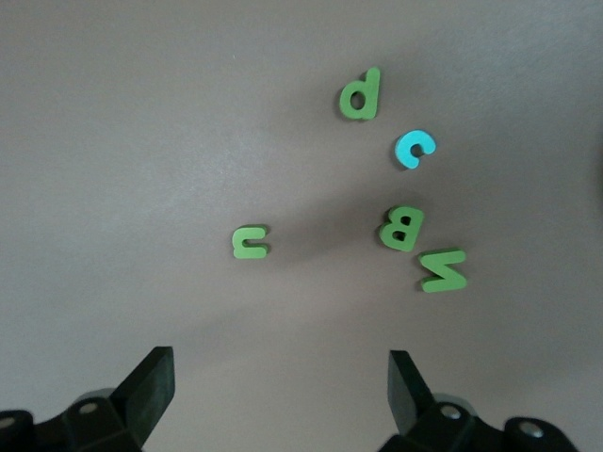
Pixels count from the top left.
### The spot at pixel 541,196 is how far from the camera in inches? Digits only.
10.2

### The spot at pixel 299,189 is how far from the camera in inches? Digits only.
10.3

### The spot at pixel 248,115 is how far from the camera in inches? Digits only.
9.8

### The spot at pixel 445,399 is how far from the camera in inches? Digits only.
4.4

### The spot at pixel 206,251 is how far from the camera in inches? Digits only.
10.7

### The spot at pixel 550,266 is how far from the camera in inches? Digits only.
10.6

